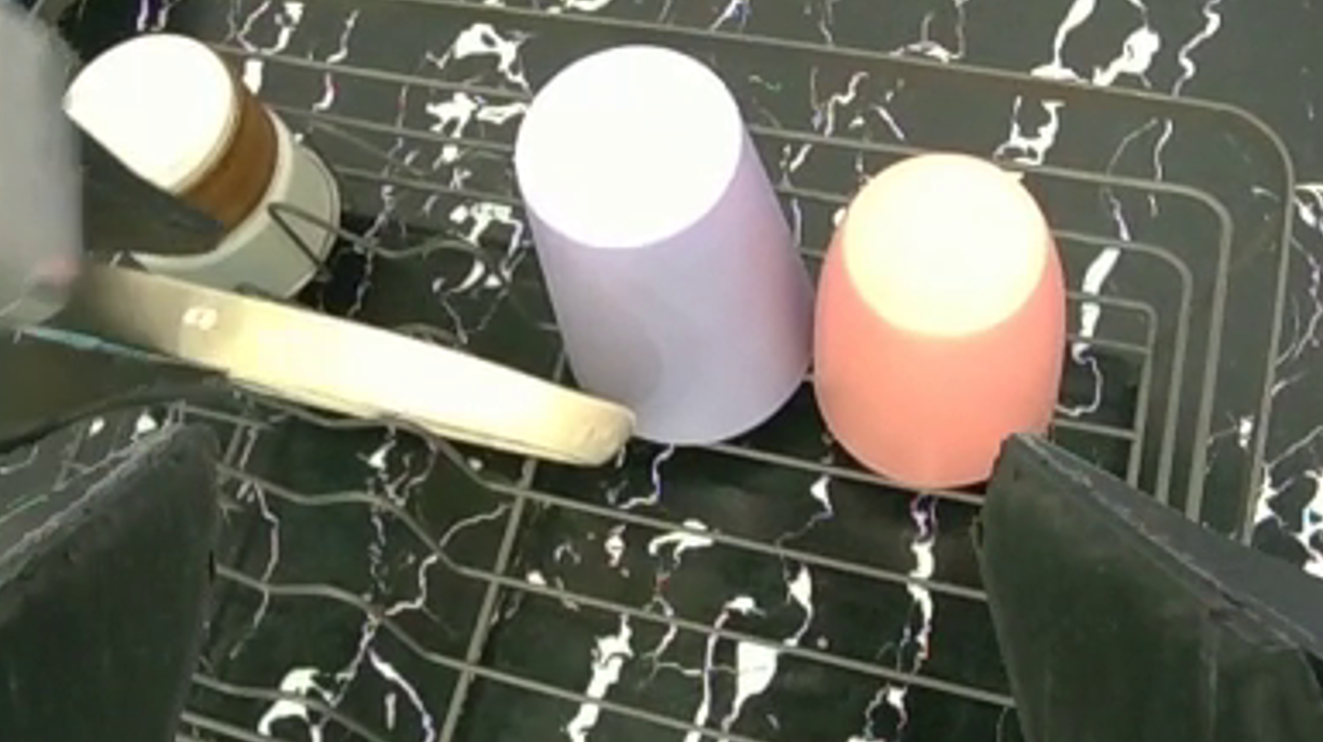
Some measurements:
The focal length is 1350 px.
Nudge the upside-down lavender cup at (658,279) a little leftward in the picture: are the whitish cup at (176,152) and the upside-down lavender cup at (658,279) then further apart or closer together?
Closer together
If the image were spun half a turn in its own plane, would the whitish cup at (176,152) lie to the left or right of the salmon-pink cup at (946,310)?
Right
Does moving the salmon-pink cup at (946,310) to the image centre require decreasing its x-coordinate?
Yes
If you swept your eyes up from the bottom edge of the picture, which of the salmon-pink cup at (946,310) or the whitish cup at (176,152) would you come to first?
The salmon-pink cup
